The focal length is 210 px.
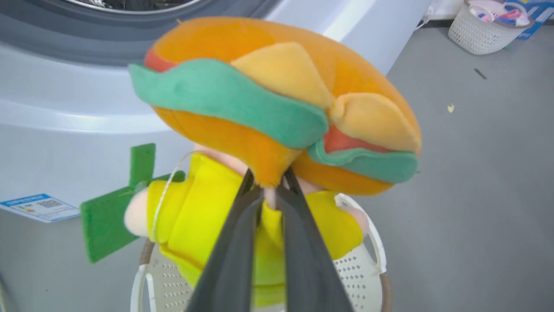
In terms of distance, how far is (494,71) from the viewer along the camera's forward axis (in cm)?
88.4

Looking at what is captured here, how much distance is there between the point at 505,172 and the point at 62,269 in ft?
3.750

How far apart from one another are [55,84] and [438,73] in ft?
3.667

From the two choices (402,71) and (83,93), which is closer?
(83,93)

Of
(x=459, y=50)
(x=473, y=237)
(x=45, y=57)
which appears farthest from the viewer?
(x=459, y=50)

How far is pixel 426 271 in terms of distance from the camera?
1.438ft

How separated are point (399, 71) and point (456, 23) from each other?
480 millimetres

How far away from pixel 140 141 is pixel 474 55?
1365mm

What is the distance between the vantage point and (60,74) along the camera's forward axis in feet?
0.661

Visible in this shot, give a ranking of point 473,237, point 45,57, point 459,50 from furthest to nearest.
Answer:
point 459,50 > point 473,237 > point 45,57

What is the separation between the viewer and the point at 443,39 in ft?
3.211

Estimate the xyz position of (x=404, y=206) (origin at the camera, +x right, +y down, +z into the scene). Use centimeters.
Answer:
(31.5, 10.5, 52.4)

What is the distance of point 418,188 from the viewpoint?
558 mm

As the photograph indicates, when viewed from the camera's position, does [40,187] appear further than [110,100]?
Yes

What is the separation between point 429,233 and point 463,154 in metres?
0.332

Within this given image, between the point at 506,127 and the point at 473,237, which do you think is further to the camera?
the point at 506,127

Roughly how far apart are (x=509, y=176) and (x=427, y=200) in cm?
32.2

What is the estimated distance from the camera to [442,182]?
1.883 ft

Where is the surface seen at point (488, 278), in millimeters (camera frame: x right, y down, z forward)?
(461, 249, 435)

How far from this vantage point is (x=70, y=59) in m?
0.194

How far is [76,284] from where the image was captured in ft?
1.232

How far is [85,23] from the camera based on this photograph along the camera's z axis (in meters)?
0.215

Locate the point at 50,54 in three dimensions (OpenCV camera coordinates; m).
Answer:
(-0.211, -0.102, 0.184)
